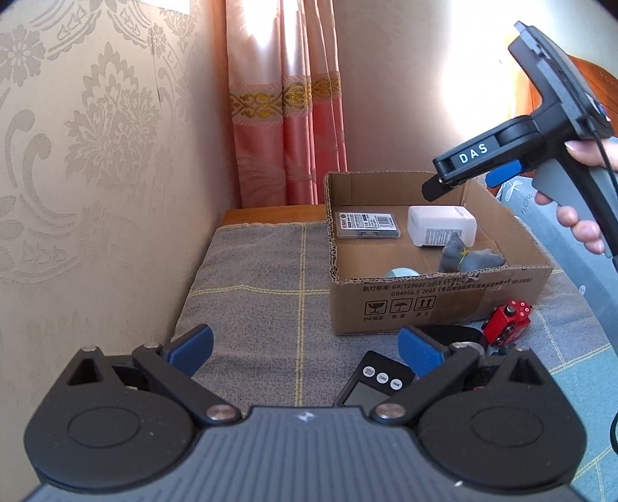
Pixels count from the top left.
Locate the white plastic jar with one point.
=> (442, 225)
How far back from the lens is the point at (108, 167)?
=> approximately 19.9 cm
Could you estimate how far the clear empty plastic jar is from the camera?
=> I can't answer that: there isn't a clear empty plastic jar in the photo.
Compute the depth of the point at (397, 212) in camera coordinates.
=> approximately 44.4 cm
At which pixel can you see an open cardboard box, and how far away, in cm?
=> (437, 301), 25.0 cm
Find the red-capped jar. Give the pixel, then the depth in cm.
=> I can't find the red-capped jar in this picture.
